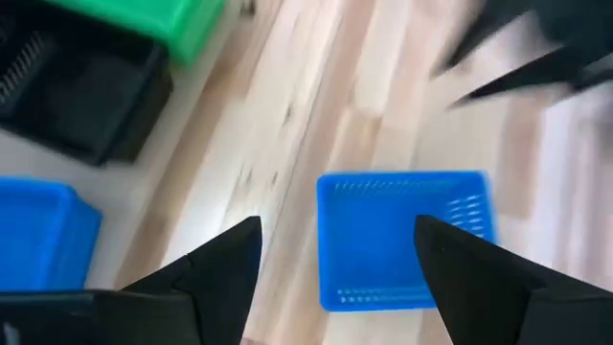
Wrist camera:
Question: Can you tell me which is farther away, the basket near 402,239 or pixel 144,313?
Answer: The basket near 402,239.

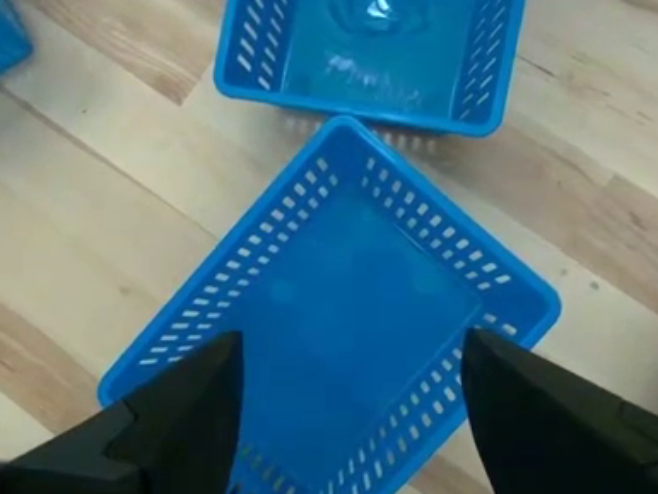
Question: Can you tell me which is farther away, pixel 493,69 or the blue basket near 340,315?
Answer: The blue basket near 340,315.

